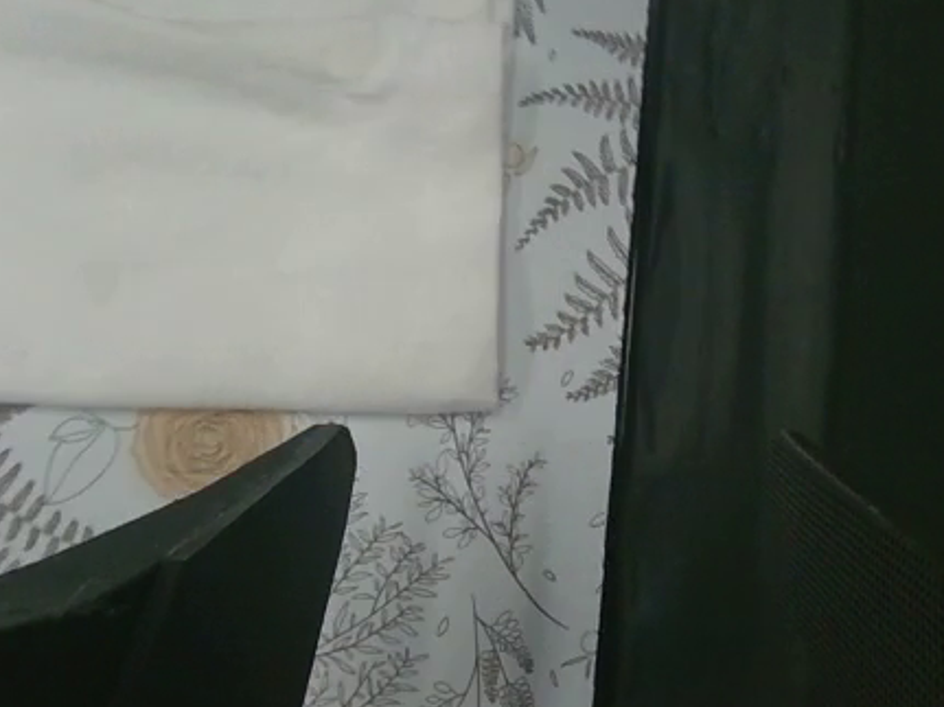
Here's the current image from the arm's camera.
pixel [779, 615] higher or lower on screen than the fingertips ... lower
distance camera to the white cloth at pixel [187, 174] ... 24 cm
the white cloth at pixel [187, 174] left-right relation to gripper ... left
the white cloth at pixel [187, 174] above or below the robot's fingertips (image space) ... above
